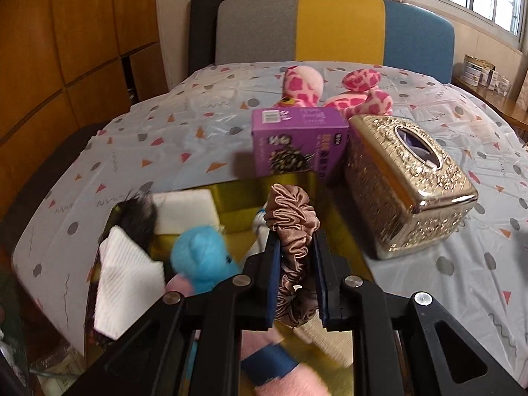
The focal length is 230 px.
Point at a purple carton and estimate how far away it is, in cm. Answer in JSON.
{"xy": [297, 144], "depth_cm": 27.7}
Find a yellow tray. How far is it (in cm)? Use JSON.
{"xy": [238, 214], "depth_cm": 28.8}
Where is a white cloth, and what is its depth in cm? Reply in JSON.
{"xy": [122, 285], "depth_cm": 14.1}
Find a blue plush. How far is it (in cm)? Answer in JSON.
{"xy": [202, 257], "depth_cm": 17.2}
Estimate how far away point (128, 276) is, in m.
0.15
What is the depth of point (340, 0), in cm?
75.9
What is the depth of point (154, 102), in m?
0.61
